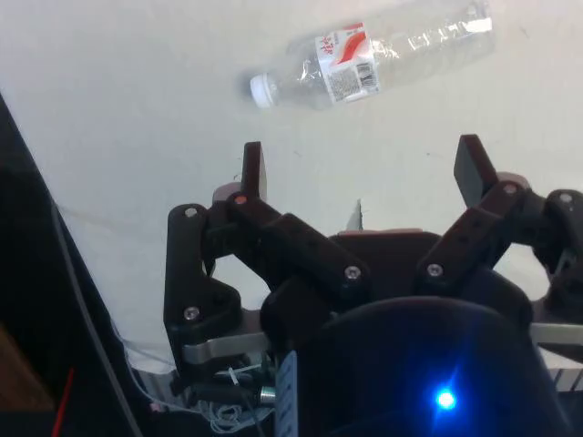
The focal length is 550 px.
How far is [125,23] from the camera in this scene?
1.731 feet

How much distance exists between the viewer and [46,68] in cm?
55.8

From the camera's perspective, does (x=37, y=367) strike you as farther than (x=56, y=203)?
Yes

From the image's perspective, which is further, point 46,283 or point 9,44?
point 46,283

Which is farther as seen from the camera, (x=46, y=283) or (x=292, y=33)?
(x=46, y=283)

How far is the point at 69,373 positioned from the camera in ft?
3.74

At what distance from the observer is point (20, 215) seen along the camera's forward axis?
1.49 metres

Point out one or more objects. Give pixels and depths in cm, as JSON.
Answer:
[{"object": "bottle", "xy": [373, 54], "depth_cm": 49.2}]

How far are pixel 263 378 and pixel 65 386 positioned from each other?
46.8 centimetres

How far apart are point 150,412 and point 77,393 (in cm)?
17.1

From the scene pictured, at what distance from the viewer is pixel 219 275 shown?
2.564 feet

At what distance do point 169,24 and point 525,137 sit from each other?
40.0cm

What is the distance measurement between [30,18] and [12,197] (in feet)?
3.54

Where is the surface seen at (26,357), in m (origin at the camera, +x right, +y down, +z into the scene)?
(-0.520, 0.251, 1.091)

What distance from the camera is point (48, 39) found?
1.761 feet

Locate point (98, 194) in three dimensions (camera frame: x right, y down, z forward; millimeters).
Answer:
(-235, -42, 673)

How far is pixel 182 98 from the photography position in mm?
584

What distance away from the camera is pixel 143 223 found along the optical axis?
70.9 centimetres
